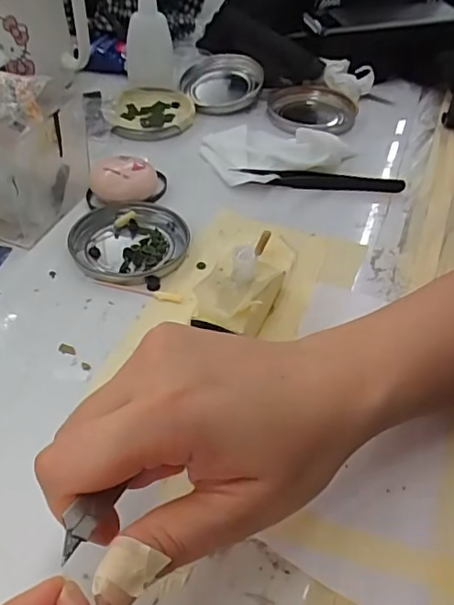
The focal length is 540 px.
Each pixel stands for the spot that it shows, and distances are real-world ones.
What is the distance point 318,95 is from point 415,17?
4.94 inches

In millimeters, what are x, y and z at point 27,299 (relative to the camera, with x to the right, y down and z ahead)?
(-125, -2, 332)

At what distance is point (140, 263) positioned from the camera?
14.02 inches

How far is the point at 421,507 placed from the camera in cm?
24.7

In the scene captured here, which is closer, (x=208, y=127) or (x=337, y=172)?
(x=337, y=172)

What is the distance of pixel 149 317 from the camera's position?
322mm

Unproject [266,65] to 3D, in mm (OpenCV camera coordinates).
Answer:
(36, -225, 555)

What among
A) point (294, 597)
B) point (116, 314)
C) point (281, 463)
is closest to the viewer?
point (281, 463)

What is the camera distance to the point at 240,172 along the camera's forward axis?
0.438 meters

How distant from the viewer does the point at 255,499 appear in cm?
17.1

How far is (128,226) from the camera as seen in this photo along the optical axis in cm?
38.6

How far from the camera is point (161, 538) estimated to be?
0.510ft

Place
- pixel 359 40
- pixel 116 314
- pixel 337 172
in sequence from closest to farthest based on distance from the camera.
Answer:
1. pixel 116 314
2. pixel 337 172
3. pixel 359 40

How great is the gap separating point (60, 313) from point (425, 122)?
1.253 ft

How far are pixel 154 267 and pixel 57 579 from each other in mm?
236

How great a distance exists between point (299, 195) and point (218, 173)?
0.065 meters

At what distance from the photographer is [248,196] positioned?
43.1 centimetres

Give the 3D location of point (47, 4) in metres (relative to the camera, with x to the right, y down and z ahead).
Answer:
(-0.155, -0.253, 0.484)

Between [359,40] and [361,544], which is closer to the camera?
[361,544]

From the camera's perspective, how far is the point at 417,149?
1.598ft

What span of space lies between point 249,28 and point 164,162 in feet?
0.549

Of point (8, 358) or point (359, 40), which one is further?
point (359, 40)

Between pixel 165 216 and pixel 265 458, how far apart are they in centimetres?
24.8
